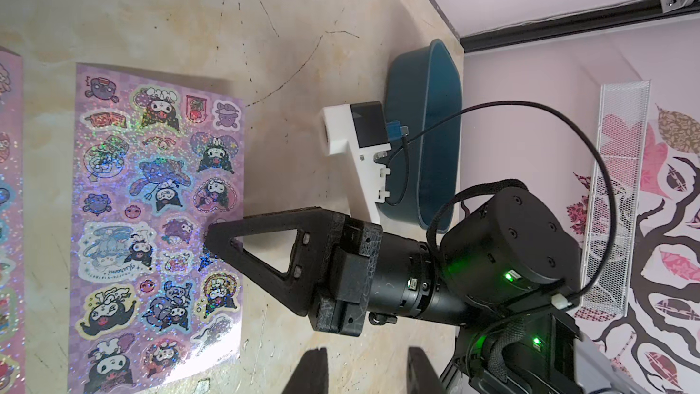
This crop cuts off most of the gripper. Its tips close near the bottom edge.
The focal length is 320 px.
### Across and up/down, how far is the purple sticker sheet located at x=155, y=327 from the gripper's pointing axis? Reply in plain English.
The gripper should go 12.4 centimeters to the left and 7.0 centimeters down.

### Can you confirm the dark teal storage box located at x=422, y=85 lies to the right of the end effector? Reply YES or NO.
YES.

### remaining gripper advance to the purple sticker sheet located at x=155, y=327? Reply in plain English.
About 7.5 centimeters along the axis.

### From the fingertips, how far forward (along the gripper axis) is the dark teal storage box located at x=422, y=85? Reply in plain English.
Still 34.4 centimeters.

